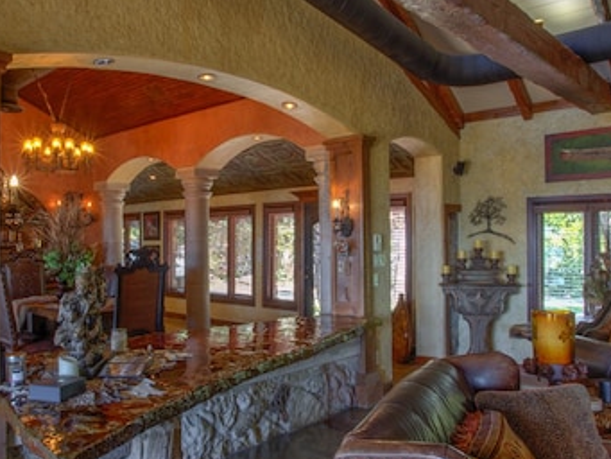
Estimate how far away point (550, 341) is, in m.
2.584
